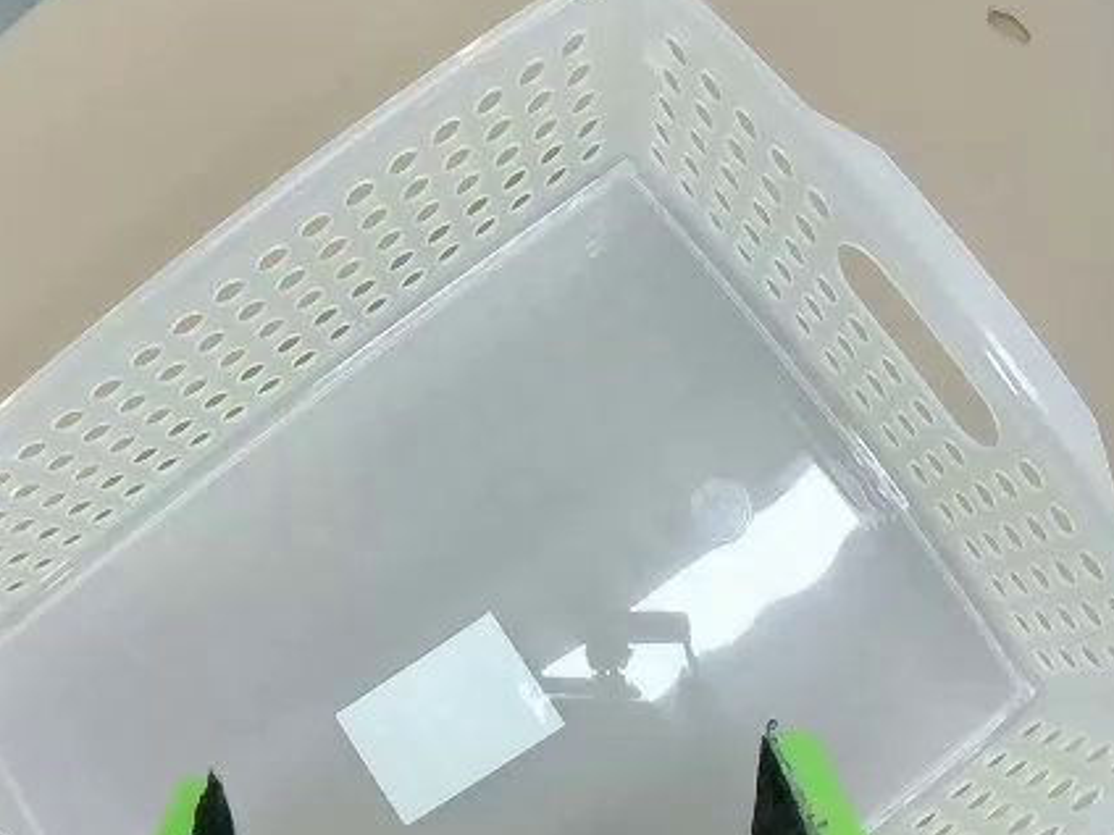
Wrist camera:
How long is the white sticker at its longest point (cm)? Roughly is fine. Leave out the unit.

5

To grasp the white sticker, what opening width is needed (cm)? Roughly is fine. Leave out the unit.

4

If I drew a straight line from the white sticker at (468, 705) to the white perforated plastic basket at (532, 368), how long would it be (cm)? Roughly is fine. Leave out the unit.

9

